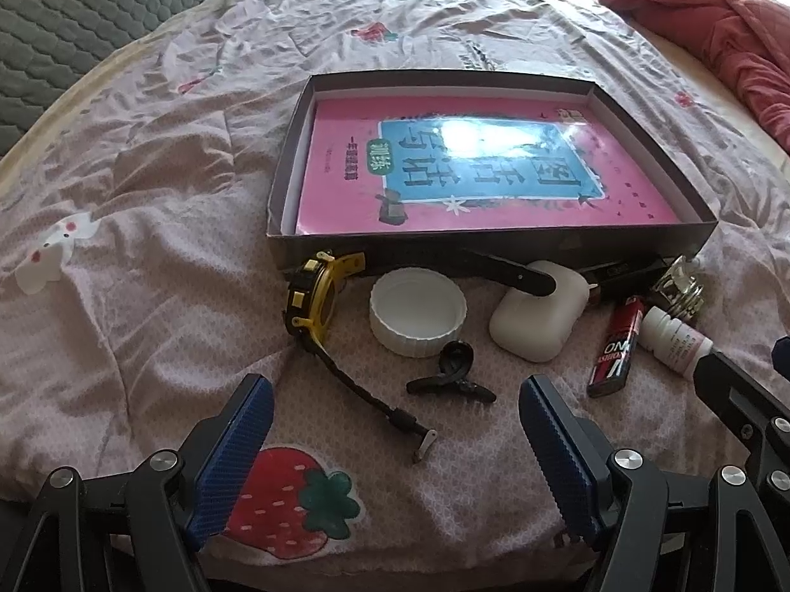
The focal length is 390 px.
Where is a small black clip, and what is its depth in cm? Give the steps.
Position in the image: (457, 354)
Endpoints: (451, 393), (457, 341)
Span in the image = √((457 − 451)² + (393 − 341)²) = 52 px
True span ≈ 2.5 cm
Depth = focal length × true span ÷ span in the image = 390 × 2.5 ÷ 52 = 18.8 cm
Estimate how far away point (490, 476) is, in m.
0.159
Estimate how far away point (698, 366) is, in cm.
11.4
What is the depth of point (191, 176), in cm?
28.5
